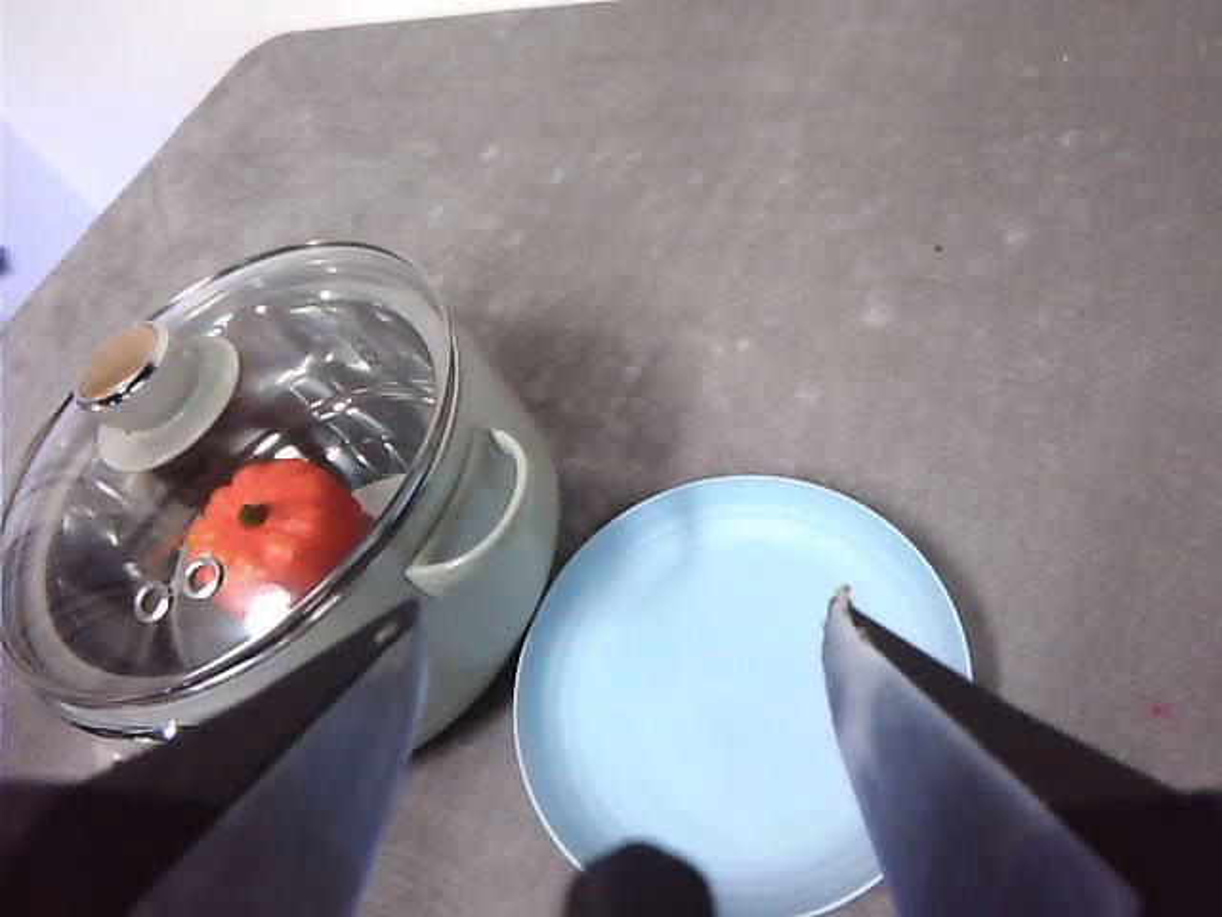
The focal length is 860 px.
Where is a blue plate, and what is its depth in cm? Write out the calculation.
Pixel: (734, 667)
Edge pixels: (662, 847), (824, 488)
Apparent size = √((824 - 662)² + (847 - 488)²) = 394 px
True size ≈ 17.4 cm
Depth = focal length × true size / apparent size = 860 × 17.4 / 394 = 38.0 cm
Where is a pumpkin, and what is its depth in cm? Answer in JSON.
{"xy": [275, 528], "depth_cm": 39.7}
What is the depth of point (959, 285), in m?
0.475
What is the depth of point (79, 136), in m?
1.294
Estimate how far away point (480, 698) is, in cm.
43.4
